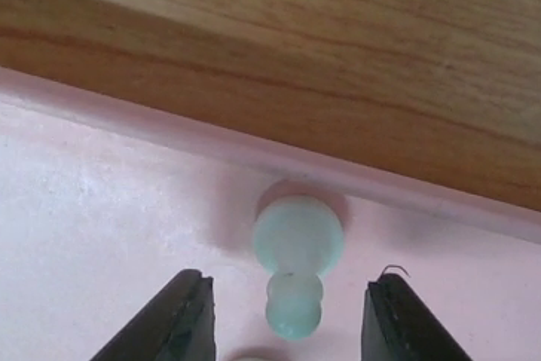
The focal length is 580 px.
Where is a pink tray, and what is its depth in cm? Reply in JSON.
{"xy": [0, 214], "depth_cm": 10.3}
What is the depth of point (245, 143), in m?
0.092
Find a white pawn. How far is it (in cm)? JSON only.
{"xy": [297, 232], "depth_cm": 9.6}
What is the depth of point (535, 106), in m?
0.097
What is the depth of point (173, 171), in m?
0.099
